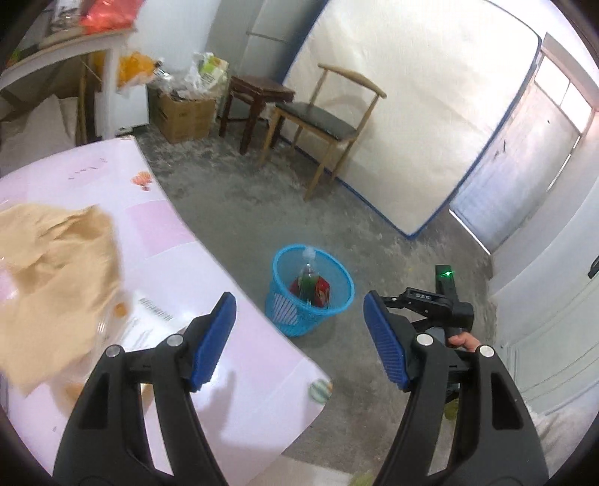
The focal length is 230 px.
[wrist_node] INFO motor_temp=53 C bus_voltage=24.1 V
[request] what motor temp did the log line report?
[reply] The log line reported a motor temp of 53 C.
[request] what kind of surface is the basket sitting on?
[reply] It's on a bare grey floor that looks like concrete.
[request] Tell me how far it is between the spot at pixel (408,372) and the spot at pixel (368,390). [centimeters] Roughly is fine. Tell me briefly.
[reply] Best guess: 79 centimetres.
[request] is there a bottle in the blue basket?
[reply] Yes, there's a bottle in the blue basket.
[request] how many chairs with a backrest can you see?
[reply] There is one chair with a backrest.
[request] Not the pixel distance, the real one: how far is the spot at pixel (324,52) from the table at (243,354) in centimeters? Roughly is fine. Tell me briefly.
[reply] Somewhere around 174 centimetres.
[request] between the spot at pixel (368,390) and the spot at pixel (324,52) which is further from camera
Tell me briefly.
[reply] Looks like the spot at pixel (324,52).
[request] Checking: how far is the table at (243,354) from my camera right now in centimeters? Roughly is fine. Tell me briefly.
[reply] It's 21 centimetres away.
